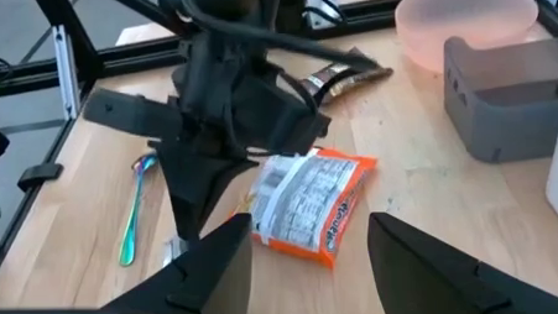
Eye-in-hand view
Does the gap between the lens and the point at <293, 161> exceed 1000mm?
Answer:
no
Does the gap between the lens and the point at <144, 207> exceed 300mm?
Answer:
yes
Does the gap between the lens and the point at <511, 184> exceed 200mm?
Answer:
yes
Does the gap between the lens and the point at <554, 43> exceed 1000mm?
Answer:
no
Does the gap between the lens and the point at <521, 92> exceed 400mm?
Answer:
yes
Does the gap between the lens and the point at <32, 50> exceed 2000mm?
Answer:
yes
